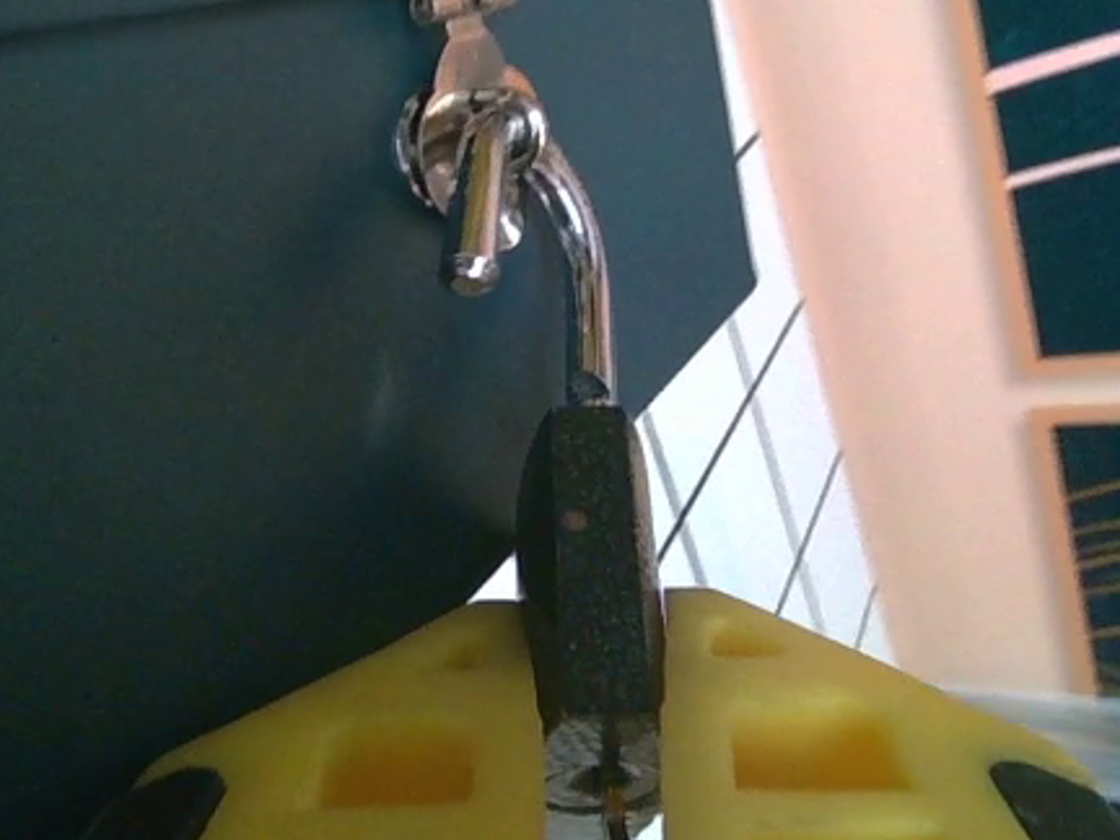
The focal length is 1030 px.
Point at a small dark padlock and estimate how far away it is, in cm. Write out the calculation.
Location: (584, 506)
Edge pixels: (570, 405), (612, 789)
Apparent size = √((612 − 570)² + (789 − 405)²) = 386 px
Physical size ≈ 3.1 cm
Depth = focal length × physical size ÷ apparent size = 1030 × 3.1 ÷ 386 = 8.3 cm
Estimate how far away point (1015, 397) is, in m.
0.59
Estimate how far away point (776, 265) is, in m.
0.55
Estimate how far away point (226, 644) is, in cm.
7.5
